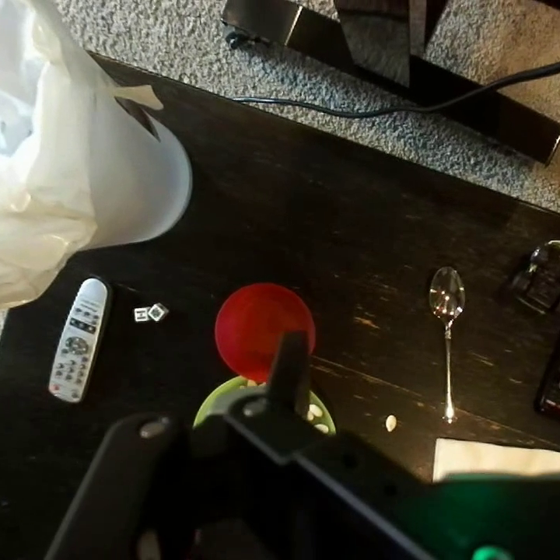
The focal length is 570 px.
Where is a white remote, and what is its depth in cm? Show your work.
Location: (78, 343)
Edges: (62, 400), (98, 278)
Apparent size = √((98 - 62)² + (400 - 278)²) = 127 px
Real size ≈ 17.0 cm
Distance = focal length × real size / apparent size = 570 × 17.0 / 127 = 76.3 cm
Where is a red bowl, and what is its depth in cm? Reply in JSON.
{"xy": [253, 323], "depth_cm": 71.4}
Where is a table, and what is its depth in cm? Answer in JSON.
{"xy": [321, 225], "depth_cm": 70.6}
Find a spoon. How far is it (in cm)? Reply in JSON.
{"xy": [446, 300], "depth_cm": 69.6}
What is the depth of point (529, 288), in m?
0.65
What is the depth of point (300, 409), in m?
0.13
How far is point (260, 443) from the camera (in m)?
0.10
